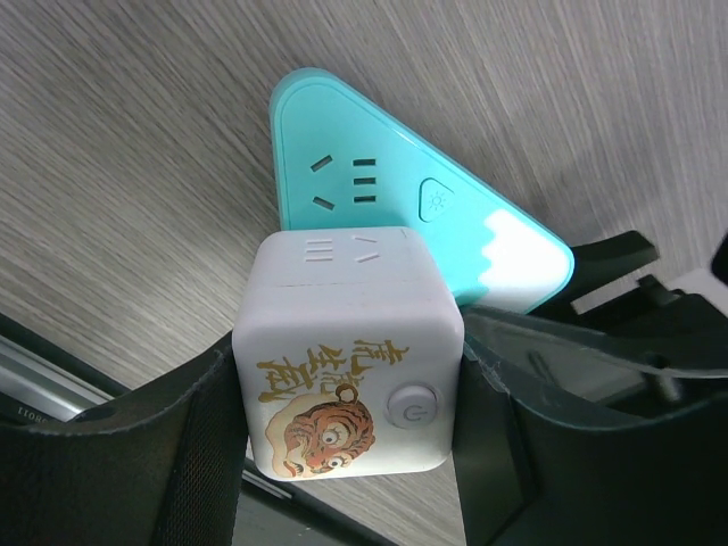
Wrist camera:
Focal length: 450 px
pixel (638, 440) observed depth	0.047 m
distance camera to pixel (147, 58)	0.161 m
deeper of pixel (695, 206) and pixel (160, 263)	pixel (695, 206)
